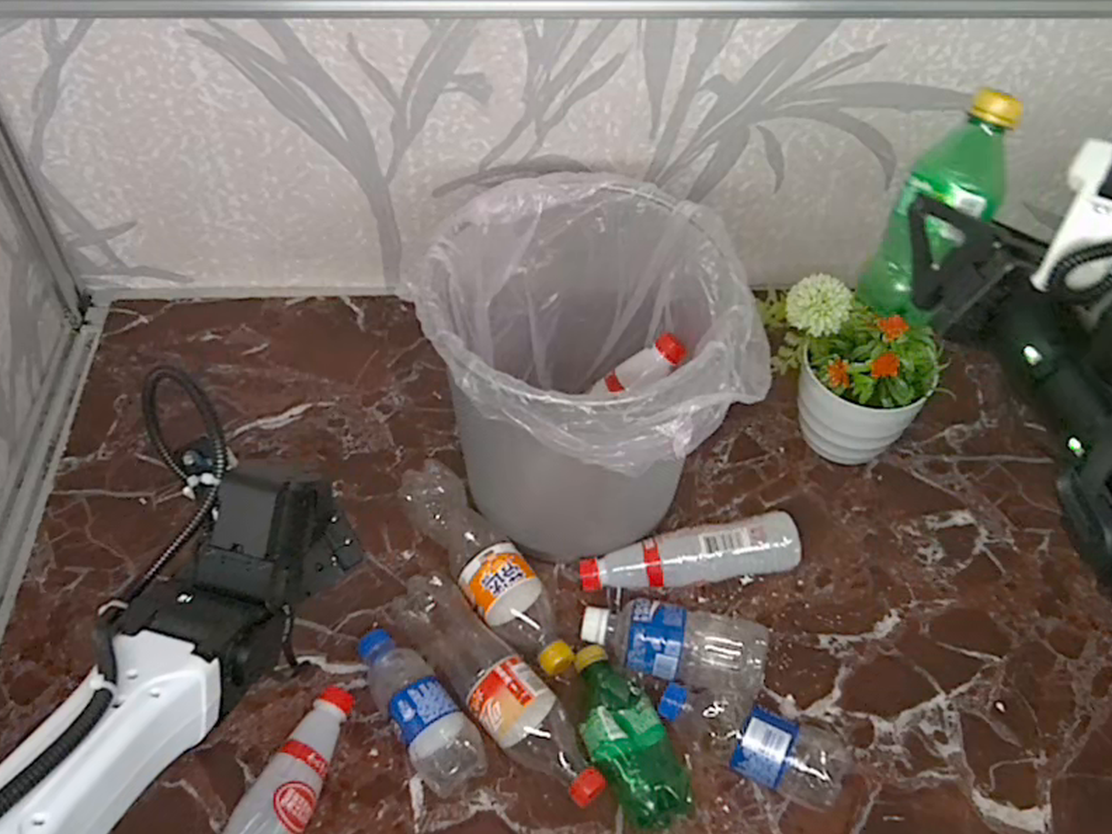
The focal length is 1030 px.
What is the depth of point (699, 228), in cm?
90.1
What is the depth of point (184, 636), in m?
0.59
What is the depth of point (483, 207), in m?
0.91
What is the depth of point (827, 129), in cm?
111.4
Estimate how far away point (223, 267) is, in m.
1.25
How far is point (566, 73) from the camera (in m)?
1.05
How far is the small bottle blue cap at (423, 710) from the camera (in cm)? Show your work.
Real size ≈ 16.8 cm
Opposite edges: (377, 626), (469, 795)
Size in pixels = √((469 − 377)² + (795 − 626)²) = 192 px
Depth = focal length × real size / size in pixels = 1030 × 16.8 / 192 = 90.1 cm
